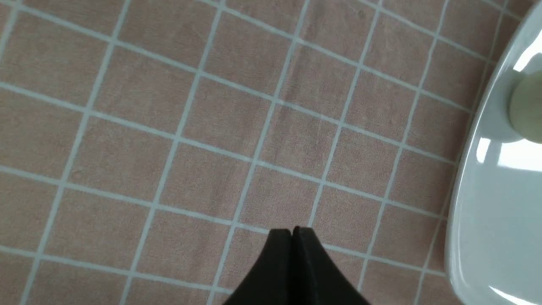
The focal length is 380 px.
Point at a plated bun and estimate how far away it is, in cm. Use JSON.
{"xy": [527, 112], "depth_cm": 25.9}
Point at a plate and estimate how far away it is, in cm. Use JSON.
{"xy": [490, 220], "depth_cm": 28.0}
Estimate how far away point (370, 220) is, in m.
0.26
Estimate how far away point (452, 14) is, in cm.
26.9
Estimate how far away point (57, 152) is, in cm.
20.2
